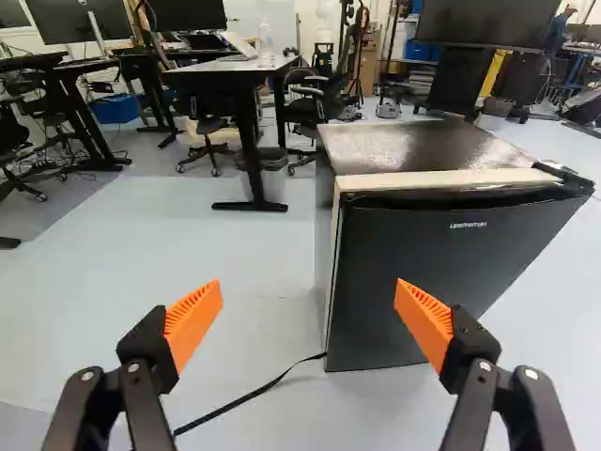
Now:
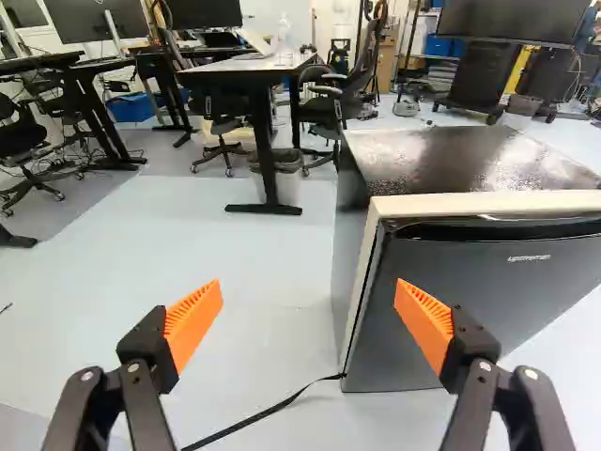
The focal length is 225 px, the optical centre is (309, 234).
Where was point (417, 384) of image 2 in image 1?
[394, 360]
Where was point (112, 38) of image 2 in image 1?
[95, 39]
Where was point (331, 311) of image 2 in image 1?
[315, 300]
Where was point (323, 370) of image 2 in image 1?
[306, 351]
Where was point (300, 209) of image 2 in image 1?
[285, 206]
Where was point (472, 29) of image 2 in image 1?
[449, 35]
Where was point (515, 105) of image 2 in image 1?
[489, 107]
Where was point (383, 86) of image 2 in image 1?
[366, 90]
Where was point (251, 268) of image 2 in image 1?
[238, 262]
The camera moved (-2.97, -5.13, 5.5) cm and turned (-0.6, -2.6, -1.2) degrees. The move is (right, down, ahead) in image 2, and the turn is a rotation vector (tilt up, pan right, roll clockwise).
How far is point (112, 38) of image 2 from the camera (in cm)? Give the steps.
Same point in image 1: (95, 39)
Lens distortion: too large to triangulate
Estimated depth ≈ 161.9 cm
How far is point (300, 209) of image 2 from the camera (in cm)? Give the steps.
Same point in image 1: (285, 206)
Lens distortion: small
Corrected for the turn = (285, 206) rotated by (0.6, 2.6, 1.2) degrees = (296, 203)
Parallax in y = 203 − 209 = -6 px, too small to triangulate
Estimated depth ≈ 159.9 cm
